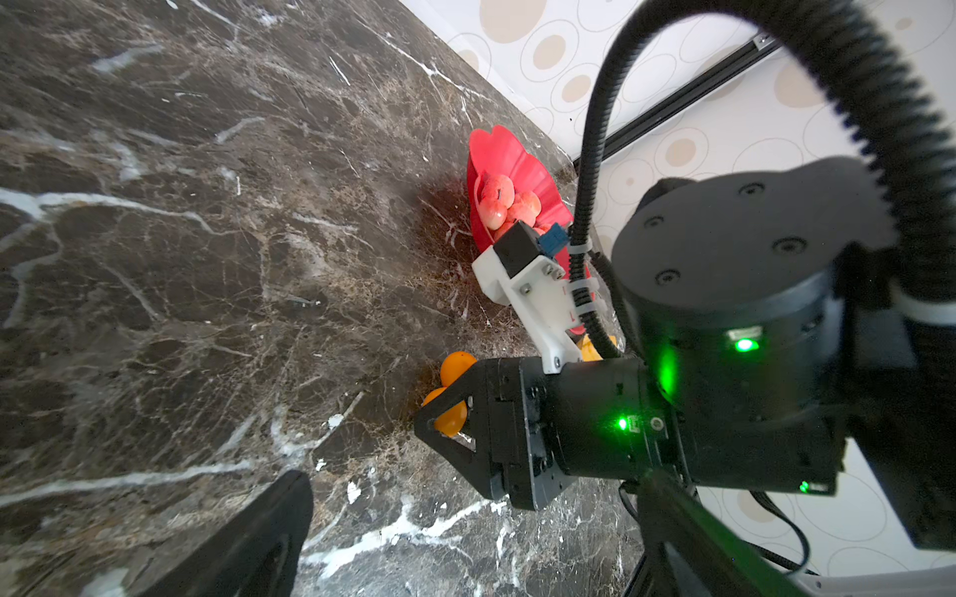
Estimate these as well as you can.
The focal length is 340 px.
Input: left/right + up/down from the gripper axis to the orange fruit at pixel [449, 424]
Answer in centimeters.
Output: Left by 1.7 centimetres, down by 9.4 centimetres.
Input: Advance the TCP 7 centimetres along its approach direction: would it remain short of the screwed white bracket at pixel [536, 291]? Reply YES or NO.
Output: YES.
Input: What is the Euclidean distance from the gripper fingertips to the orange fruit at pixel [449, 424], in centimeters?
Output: 14.7 centimetres.
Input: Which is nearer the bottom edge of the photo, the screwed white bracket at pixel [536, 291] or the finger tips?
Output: The finger tips.
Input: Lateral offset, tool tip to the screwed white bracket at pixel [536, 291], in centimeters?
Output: Right by 4.0 centimetres.
